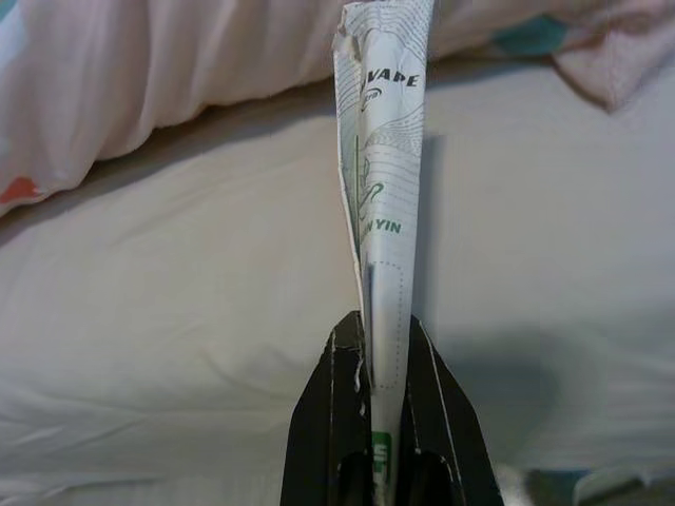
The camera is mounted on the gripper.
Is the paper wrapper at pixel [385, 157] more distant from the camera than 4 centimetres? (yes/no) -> Yes.
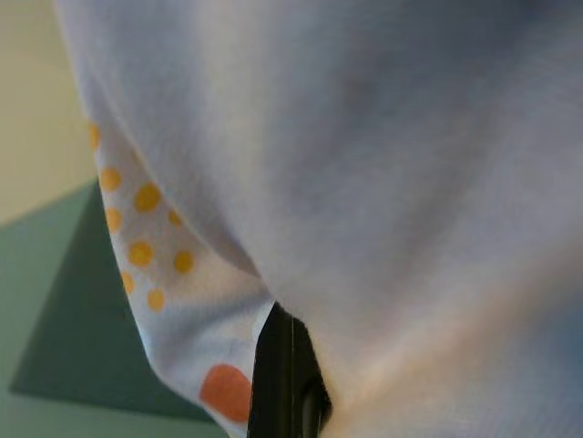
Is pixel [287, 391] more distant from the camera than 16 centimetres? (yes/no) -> No.
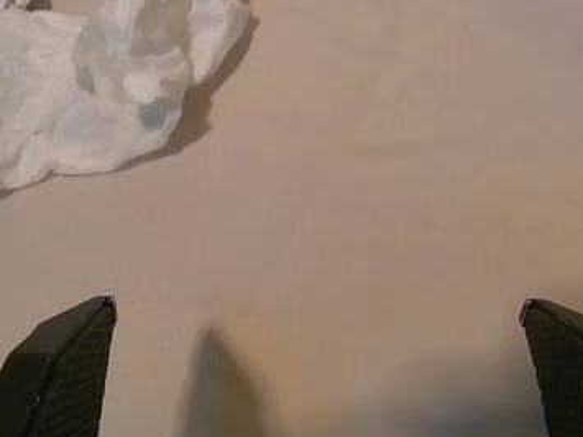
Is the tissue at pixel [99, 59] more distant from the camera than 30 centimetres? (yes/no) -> No.
